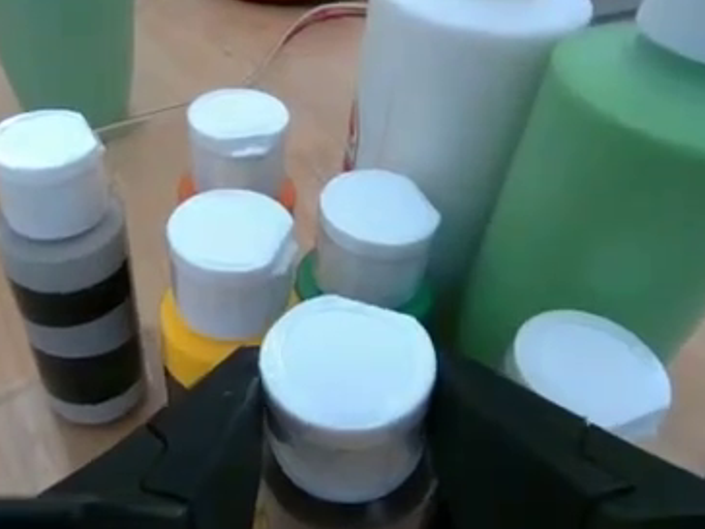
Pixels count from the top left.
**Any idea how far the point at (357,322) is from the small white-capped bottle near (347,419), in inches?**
Roughly 0.7 in.

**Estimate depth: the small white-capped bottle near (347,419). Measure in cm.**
8.9 cm, roughly.

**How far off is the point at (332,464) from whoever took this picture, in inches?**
It's 3.7 in away.

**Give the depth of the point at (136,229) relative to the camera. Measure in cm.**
Close to 27.5 cm.

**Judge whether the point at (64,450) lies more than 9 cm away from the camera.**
Yep.

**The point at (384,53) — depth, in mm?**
It's about 143 mm away.

